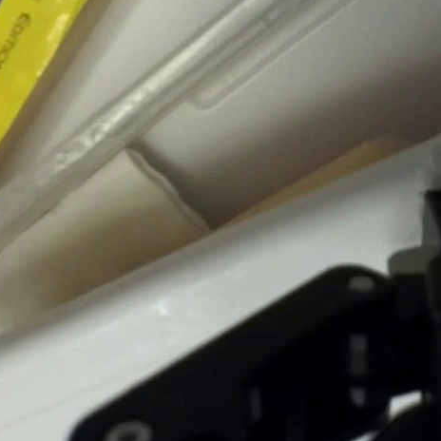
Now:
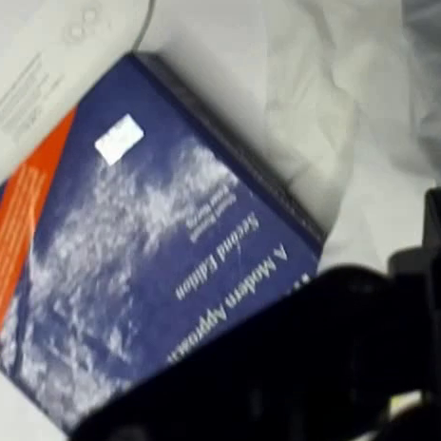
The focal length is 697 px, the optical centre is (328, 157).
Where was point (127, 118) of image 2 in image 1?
out of view
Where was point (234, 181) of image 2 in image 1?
out of view
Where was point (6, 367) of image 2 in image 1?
out of view
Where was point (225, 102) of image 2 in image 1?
out of view
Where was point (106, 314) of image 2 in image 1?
out of view
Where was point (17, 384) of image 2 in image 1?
out of view
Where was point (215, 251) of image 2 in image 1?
out of view
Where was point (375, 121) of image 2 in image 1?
out of view
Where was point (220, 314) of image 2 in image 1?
out of view
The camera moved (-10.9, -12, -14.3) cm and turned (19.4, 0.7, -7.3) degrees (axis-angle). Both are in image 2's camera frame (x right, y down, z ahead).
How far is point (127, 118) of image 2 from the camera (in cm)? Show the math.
Same point in image 1: out of view, so can't triangulate
Depth by eye ~ 38.3 cm
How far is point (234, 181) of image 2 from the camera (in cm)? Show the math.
Same point in image 1: out of view, so can't triangulate
Depth by eye ~ 38.2 cm
